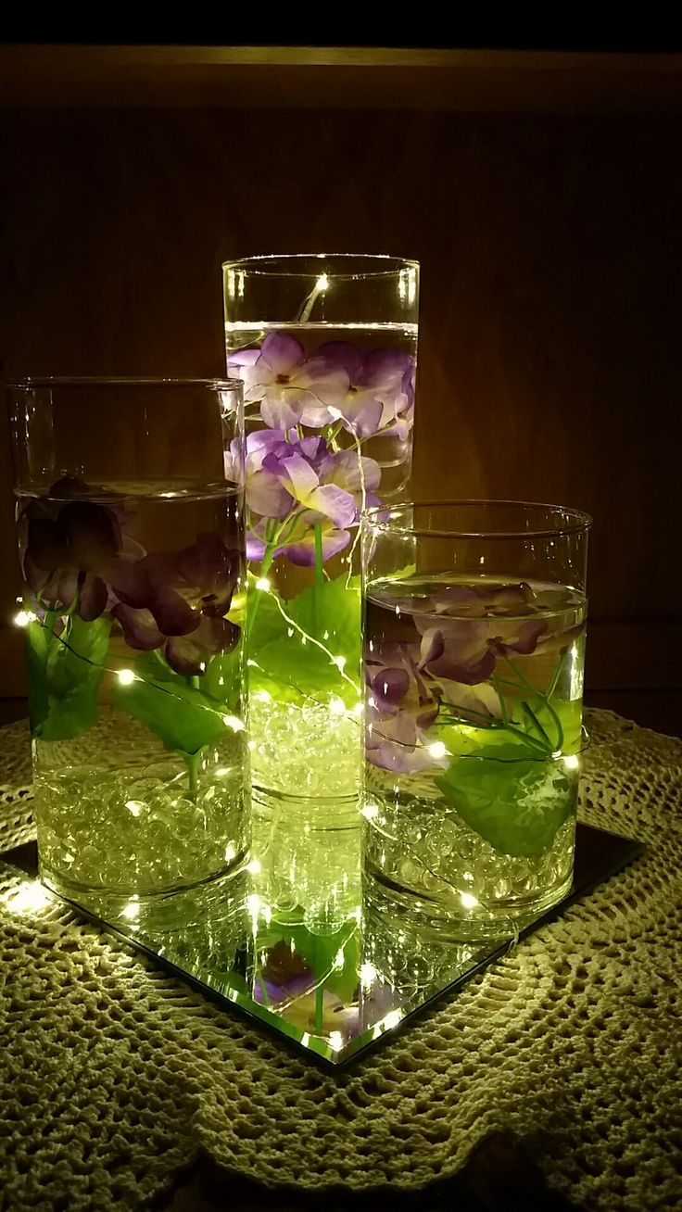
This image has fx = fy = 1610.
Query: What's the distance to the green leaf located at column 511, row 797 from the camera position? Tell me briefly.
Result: I'd say 60.7 centimetres.
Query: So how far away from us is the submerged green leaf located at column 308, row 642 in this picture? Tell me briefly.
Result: Roughly 71.2 centimetres from the viewpoint.
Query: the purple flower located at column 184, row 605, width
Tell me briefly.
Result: Around 5.0 centimetres, I'd say.
